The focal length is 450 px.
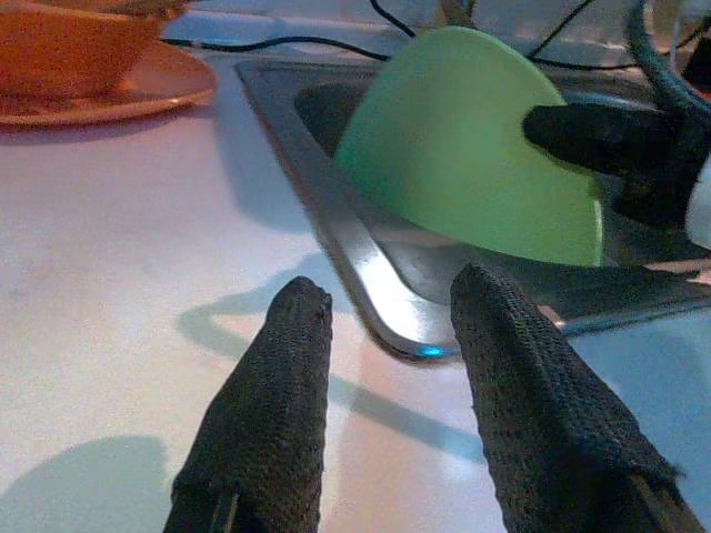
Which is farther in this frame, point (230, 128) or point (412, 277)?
point (230, 128)

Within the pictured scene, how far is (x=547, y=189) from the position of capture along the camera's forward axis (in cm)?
24.2

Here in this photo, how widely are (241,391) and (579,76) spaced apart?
69.0 centimetres

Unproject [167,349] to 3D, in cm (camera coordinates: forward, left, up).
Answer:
(14.1, 6.0, -2.5)

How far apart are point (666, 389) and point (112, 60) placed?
336 mm

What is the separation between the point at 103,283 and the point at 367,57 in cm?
46.9

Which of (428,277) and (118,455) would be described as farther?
(428,277)

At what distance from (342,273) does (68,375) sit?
0.329 feet

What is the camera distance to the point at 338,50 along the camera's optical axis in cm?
52.6

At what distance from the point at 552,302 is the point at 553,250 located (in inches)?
2.25

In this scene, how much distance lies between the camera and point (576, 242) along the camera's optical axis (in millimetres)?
234

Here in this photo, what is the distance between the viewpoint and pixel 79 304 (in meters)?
0.154

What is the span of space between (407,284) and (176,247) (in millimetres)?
97

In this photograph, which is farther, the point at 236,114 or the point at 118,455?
the point at 236,114

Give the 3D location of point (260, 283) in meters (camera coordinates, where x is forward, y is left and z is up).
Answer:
(0.176, 0.039, -0.006)

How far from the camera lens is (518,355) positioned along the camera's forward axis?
7.0 centimetres

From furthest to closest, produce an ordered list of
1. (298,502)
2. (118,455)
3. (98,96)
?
(98,96)
(118,455)
(298,502)

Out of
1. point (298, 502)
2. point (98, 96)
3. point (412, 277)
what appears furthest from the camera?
point (98, 96)

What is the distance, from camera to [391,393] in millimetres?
141

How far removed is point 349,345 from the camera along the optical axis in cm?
15.5

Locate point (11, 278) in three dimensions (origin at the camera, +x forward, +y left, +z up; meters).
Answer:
(0.161, 0.126, -0.003)

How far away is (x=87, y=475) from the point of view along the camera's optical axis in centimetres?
10.8

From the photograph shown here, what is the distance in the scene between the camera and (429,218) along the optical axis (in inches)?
10.52
